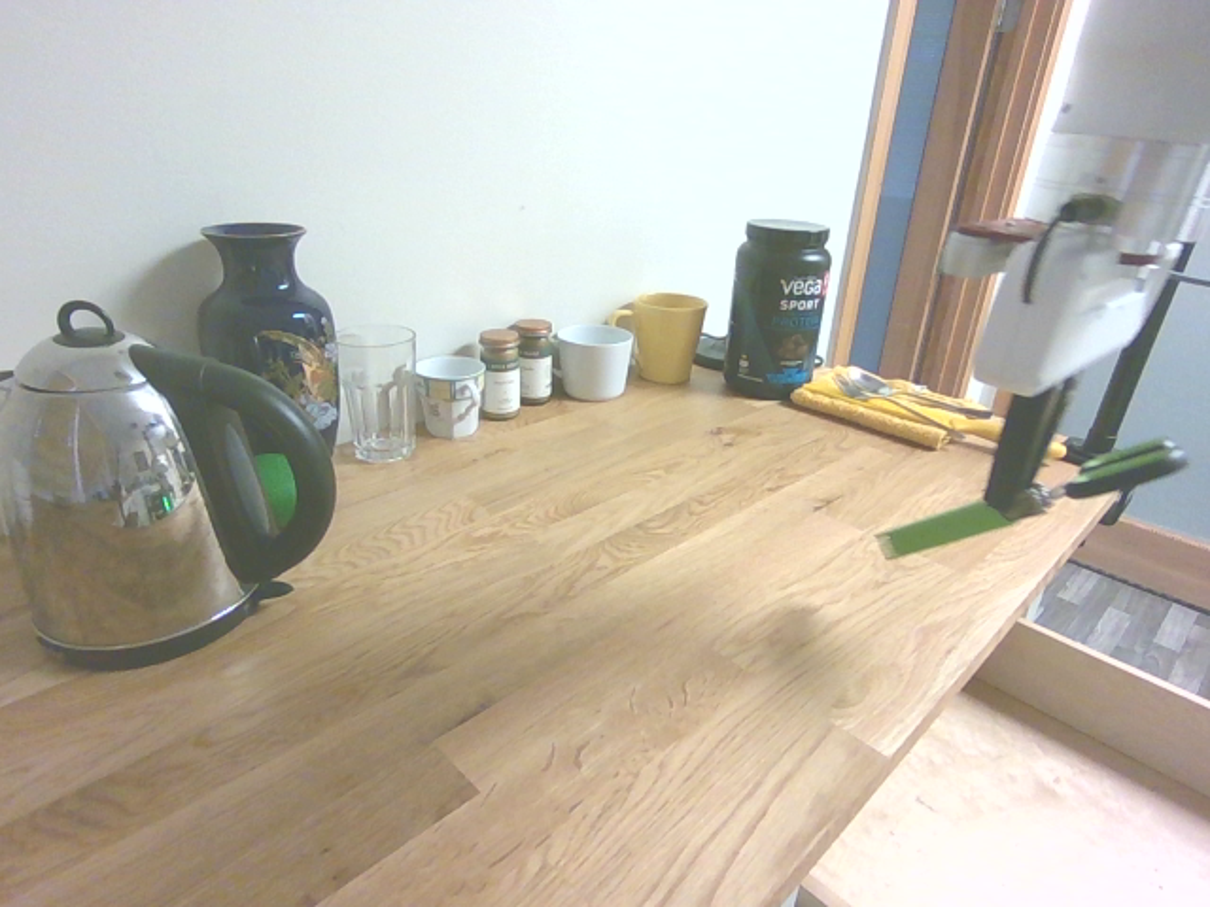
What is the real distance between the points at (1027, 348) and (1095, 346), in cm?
9.8
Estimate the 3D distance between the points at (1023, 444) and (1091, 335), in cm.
7.8
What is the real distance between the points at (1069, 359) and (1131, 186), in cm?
9.1
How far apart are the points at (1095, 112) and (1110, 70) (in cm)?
1.9
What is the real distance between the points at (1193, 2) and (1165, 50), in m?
0.020
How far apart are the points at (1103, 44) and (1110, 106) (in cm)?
3.1
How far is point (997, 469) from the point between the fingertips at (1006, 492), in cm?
2.4
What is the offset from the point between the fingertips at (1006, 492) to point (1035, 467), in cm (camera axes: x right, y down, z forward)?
1.1, -1.7, -1.5
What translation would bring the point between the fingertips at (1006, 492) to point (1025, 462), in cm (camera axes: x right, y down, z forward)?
-0.4, -2.1, -2.9
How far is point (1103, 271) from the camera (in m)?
0.387
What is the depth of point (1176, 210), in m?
0.376
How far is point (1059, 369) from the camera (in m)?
0.401
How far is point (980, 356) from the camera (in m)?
0.393
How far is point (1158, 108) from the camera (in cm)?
36.2
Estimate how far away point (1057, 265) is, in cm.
36.4
